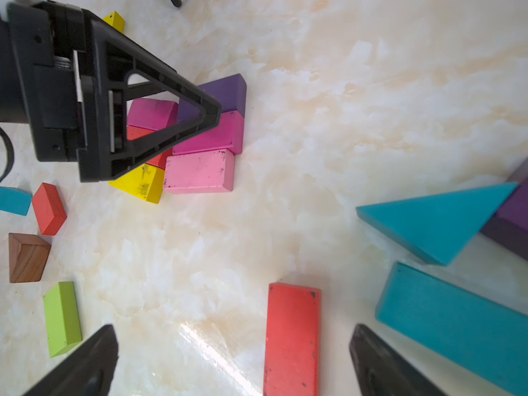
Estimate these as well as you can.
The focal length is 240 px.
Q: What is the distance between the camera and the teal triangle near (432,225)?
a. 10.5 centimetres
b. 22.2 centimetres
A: a
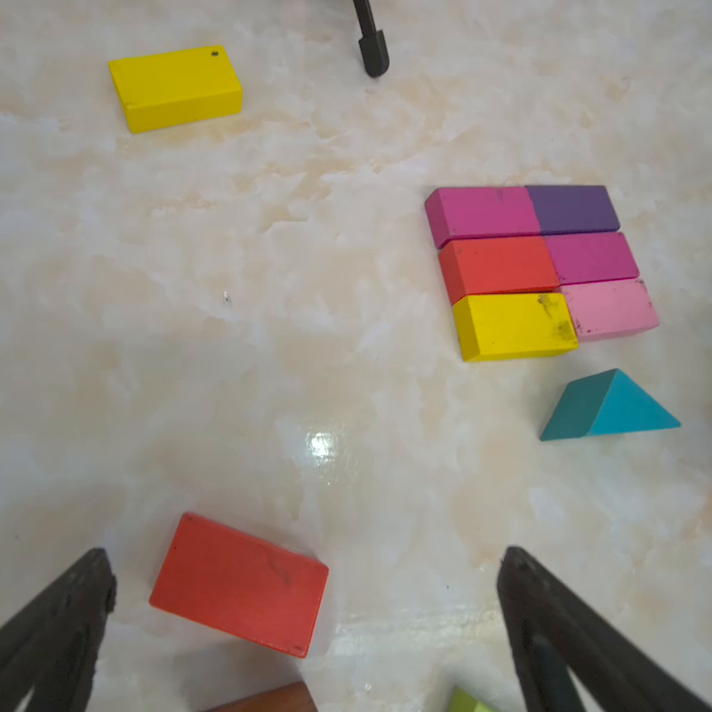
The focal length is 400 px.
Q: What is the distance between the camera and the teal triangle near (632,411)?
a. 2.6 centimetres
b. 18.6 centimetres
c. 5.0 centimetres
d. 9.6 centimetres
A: b
